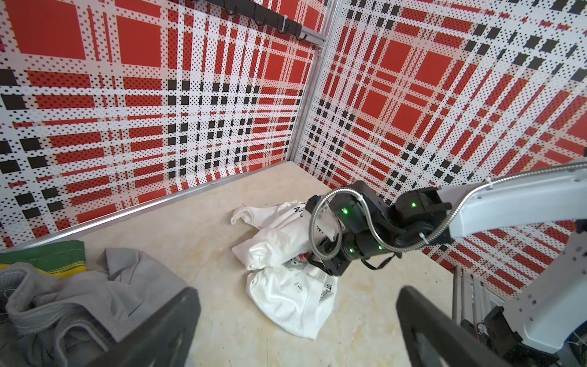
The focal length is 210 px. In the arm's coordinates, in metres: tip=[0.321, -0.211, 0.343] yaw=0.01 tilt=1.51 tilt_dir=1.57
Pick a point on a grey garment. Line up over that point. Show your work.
Grey garment: at (64, 319)
Where the gripper would land: below the picture
Gap right in the picture ≈ -0.214 m
Gap up in the picture ≈ 0.069 m
Picture right, in the arm's axes = (cos(yaw), sin(yaw)) = (cos(0.01), sin(0.01)) = (1.000, 0.010)
Picture up, in the arm's axes = (-sin(yaw), cos(yaw)) = (-0.010, 1.000)
Move = gap right × picture right + gap up × picture up = -0.214 × (1.000, 0.010) + 0.069 × (-0.010, 1.000) = (-0.215, 0.067) m
Goal = tip + move = (0.321, -0.211) + (-0.215, 0.067) = (0.106, -0.144) m
Length of the move = √((-0.215)² + 0.067²) = 0.225 m
Lined up to begin with (within 0.02 m)? 0.225 ≥ 0.02, so no
